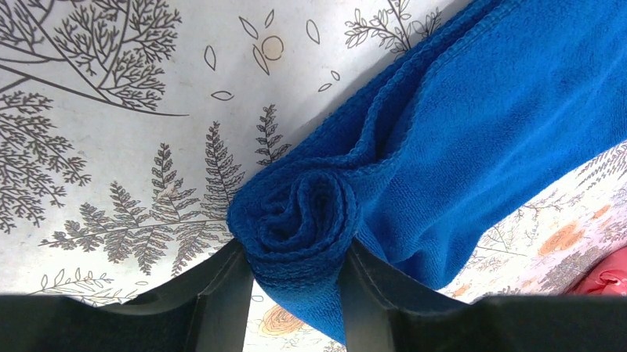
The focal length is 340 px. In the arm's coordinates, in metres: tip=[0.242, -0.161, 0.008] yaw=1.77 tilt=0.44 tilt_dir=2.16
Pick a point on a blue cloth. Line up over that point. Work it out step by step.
Blue cloth: at (498, 105)
Where the gripper would land: (294, 234)
Gap right in the image ≈ 0.094 m
Gap up in the image ≈ 0.045 m
Image right, in the arm's axes = (cos(yaw), sin(yaw)) = (cos(1.77), sin(1.77)) = (-0.198, 0.980)
Image up, in the arm's axes = (-sin(yaw), cos(yaw)) = (-0.980, -0.198)
Move = gap right × image right + gap up × image up = 0.094 × (-0.198, 0.980) + 0.045 × (-0.980, -0.198) = (-0.063, 0.083) m
Goal = tip + move = (0.242, -0.161) + (-0.063, 0.083) = (0.179, -0.078) m
Distance to move = √((-0.063)² + 0.083²) = 0.104 m
Lined up before moving (within 0.02 m)? 0.104 ≥ 0.02, so no
